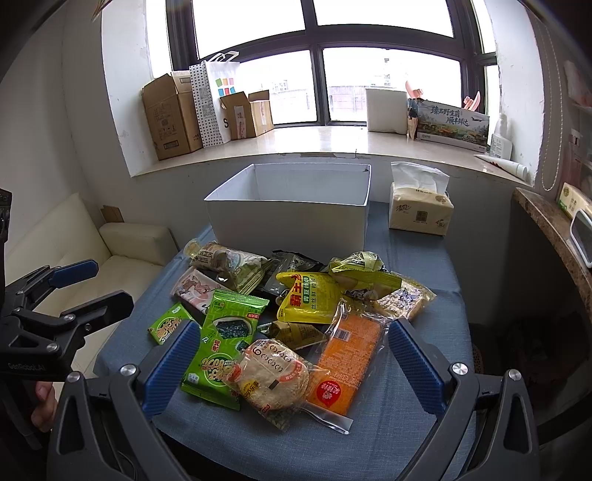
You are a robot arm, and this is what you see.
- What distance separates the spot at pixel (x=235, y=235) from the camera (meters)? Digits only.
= 0.422
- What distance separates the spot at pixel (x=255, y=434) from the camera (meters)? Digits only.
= 0.192
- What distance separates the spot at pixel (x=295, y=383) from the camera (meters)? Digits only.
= 0.209
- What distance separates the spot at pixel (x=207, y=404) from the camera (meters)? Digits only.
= 0.223
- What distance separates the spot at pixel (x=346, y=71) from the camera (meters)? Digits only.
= 0.765
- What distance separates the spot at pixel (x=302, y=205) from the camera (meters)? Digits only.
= 0.333
